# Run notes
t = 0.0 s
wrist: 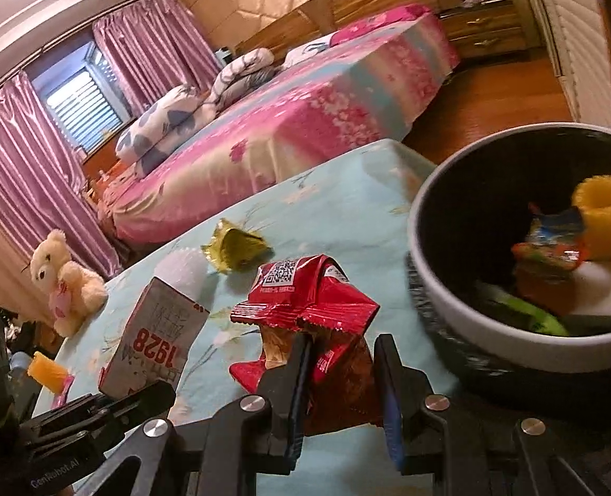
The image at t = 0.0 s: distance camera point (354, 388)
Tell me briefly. The depth is 10 centimetres.
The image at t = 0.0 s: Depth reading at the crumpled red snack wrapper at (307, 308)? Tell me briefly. Estimated at 12 centimetres.
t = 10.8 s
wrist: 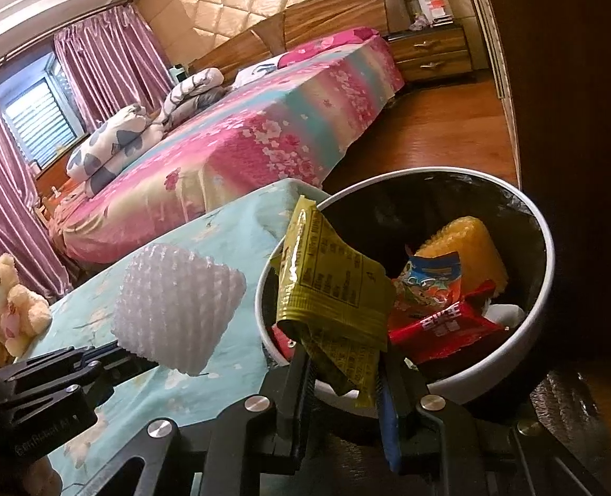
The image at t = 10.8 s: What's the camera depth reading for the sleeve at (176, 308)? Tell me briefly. 16 centimetres.
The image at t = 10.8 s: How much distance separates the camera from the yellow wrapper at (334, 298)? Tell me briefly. The depth is 10 centimetres.
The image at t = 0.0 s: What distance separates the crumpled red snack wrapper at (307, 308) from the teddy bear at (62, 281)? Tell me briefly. My estimate is 68 centimetres.
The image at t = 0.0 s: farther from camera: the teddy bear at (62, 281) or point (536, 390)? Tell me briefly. That's the teddy bear at (62, 281).
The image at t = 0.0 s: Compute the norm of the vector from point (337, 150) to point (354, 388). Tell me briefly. They're about 83 centimetres apart.
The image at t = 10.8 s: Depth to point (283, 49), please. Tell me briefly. Roughly 233 centimetres.
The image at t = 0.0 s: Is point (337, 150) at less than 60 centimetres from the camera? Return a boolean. false
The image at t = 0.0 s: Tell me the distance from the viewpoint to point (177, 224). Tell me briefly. The camera is 121 centimetres from point (177, 224).
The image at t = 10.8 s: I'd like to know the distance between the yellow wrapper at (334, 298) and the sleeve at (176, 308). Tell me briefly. Straight line: 10 centimetres.
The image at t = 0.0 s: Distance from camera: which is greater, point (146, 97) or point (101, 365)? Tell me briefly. It's point (146, 97).
